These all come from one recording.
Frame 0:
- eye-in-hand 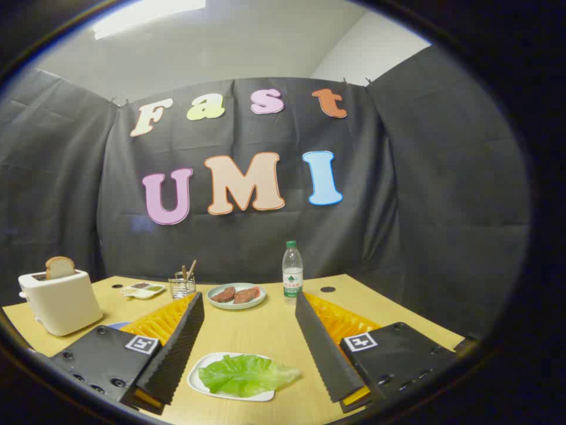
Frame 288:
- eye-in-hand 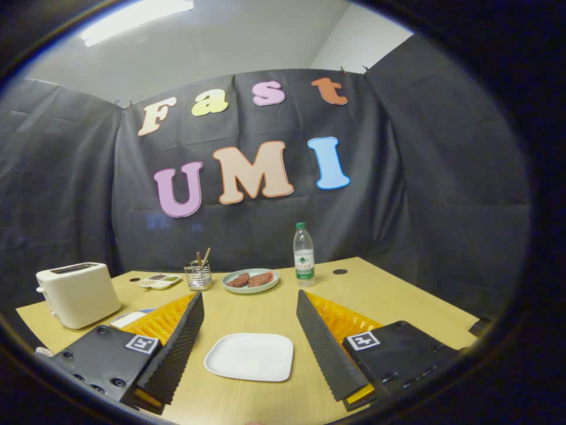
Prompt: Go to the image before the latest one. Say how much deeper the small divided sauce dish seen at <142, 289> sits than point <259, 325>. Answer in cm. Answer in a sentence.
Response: I'd say 15.2 cm.

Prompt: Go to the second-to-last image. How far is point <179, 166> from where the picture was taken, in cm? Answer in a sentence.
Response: Point <179, 166> sits about 92.3 cm away.

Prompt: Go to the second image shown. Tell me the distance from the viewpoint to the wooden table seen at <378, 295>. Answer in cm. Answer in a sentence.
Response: It's roughly 44.7 cm from the lens.

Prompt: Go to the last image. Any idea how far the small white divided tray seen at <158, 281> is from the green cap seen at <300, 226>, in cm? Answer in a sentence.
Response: They're about 64.1 cm apart.

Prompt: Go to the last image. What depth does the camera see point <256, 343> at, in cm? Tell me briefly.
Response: Close to 29.5 cm.

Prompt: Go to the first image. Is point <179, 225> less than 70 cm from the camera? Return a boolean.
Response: False

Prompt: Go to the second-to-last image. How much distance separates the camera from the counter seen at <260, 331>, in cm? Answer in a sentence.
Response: That's 40.9 cm.

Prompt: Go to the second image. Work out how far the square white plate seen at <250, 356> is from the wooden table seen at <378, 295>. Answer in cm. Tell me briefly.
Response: Estimated: 38.1 cm.

